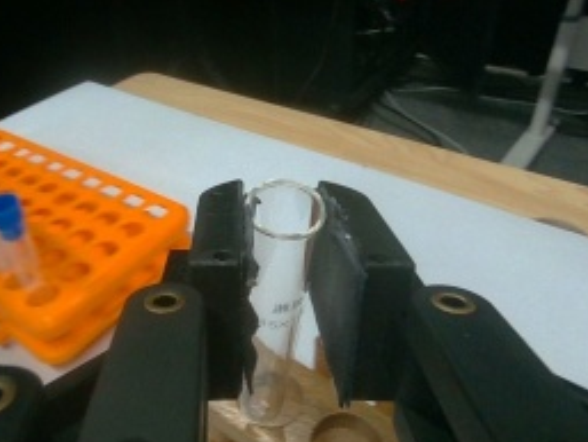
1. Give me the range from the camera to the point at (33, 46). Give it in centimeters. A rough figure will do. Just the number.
120
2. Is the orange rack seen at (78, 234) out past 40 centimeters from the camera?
No.
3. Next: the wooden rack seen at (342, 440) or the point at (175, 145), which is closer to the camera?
wooden rack seen at (342, 440)
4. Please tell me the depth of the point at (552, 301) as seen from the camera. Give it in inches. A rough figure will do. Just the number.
13
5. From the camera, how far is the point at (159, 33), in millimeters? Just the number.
1648
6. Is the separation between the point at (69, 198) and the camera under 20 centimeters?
No.
